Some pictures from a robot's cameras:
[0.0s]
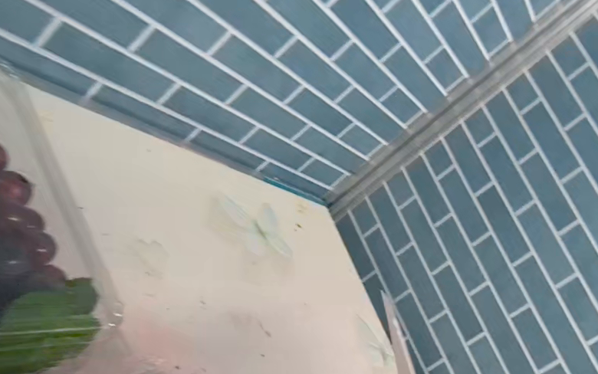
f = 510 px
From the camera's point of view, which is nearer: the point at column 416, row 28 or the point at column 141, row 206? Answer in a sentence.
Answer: The point at column 141, row 206 is closer.
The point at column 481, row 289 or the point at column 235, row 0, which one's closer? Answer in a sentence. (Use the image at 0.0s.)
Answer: It's the point at column 235, row 0.
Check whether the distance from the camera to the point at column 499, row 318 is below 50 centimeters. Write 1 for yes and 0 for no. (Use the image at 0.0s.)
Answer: 0
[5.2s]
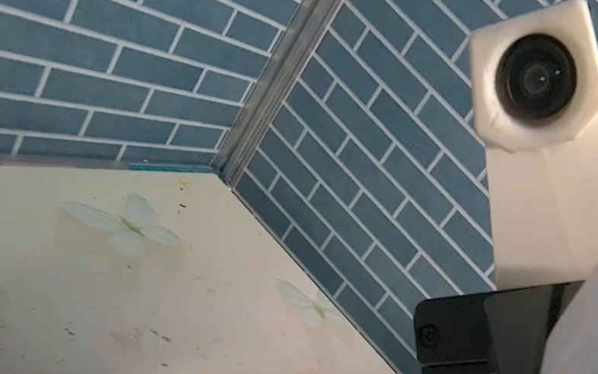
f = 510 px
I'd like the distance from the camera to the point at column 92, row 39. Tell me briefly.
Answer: About 62.0 centimeters.
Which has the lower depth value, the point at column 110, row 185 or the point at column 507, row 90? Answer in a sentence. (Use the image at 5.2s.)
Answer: It looks like the point at column 507, row 90 is nearer.
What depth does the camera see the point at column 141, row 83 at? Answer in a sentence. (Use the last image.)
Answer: The camera is 69.3 centimeters from the point at column 141, row 83.
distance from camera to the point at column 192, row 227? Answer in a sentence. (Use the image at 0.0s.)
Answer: I'd say 57.4 centimeters.
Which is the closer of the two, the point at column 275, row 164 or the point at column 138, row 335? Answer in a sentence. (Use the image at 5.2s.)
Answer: I'd say the point at column 138, row 335.
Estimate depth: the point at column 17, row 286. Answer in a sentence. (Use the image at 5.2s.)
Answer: I'd say 49.1 centimeters.
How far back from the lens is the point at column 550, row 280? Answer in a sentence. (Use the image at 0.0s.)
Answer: That's 66.5 centimeters.
